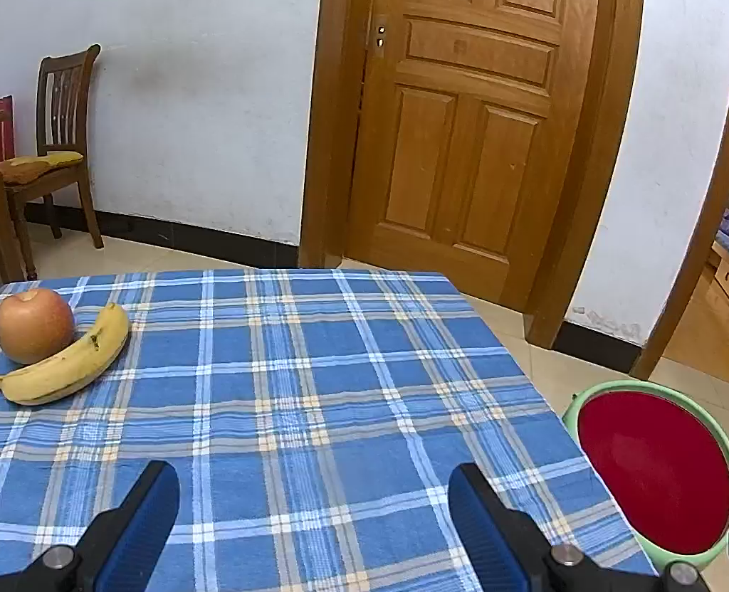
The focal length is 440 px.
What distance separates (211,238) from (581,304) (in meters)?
1.432

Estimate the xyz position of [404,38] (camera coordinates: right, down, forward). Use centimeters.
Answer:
(16.7, -93.9, 139.2)

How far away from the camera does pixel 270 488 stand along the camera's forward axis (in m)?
0.252

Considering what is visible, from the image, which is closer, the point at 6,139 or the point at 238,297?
the point at 238,297

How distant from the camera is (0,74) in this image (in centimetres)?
147.9

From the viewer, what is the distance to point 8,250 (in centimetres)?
104.9

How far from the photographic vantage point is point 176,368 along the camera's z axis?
33.5 centimetres

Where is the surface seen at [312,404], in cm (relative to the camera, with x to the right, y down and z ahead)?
(-4.0, 8.3, 32.6)

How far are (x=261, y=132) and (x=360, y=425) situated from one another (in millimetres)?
1365

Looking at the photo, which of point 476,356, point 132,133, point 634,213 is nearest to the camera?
point 476,356

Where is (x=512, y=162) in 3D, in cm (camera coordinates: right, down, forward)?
(53.7, -48.8, 146.8)

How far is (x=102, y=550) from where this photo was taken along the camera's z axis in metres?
0.063

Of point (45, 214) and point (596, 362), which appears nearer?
point (596, 362)

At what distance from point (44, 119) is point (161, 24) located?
0.731m

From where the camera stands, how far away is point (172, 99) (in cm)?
144.6

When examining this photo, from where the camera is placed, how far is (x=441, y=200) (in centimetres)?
162.5

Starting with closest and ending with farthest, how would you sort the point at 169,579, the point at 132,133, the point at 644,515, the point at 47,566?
the point at 47,566
the point at 169,579
the point at 644,515
the point at 132,133

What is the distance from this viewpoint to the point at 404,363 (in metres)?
0.388

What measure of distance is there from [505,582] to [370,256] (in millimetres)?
1752

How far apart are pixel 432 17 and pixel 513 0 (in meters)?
0.301

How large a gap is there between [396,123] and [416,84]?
17.2 centimetres

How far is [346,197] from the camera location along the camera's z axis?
65.94 inches

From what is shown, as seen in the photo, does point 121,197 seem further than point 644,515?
Yes
